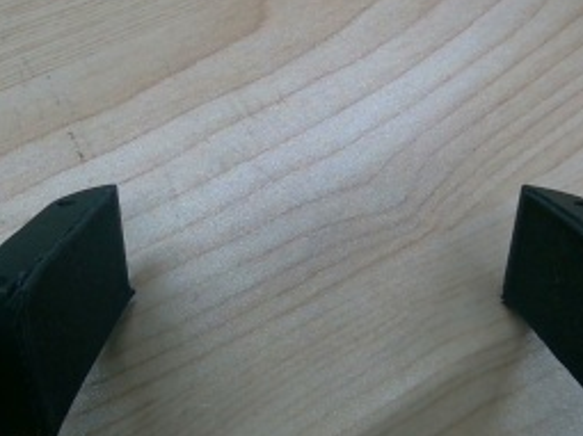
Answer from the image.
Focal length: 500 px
point (x=577, y=39) depth from viewpoint (centimetres)	13
point (x=321, y=229) depth from viewpoint (centimetres)	11
point (x=355, y=366) depth from viewpoint (centimetres)	10
point (x=353, y=249) depth from viewpoint (centimetres)	11
point (x=76, y=293) depth from viewpoint (centimetres)	7
point (x=250, y=183) depth from viewpoint (centimetres)	11
point (x=142, y=222) depth value (centimetres)	11
